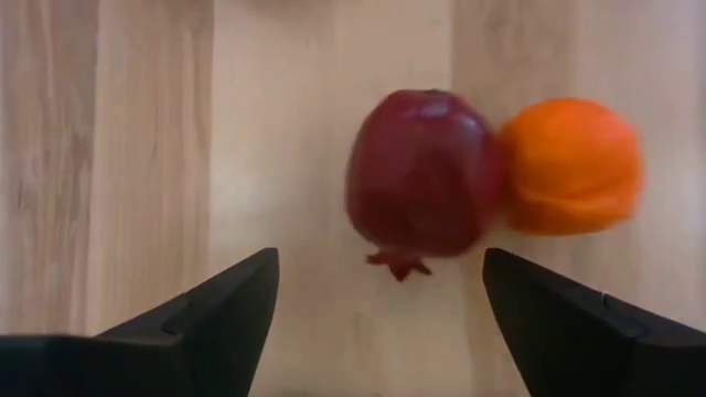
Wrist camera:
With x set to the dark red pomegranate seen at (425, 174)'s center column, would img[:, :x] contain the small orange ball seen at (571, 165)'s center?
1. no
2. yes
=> 1
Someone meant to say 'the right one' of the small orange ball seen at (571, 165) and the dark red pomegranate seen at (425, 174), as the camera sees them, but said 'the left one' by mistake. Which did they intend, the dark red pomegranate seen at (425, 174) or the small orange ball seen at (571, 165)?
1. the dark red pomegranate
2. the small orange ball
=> 2
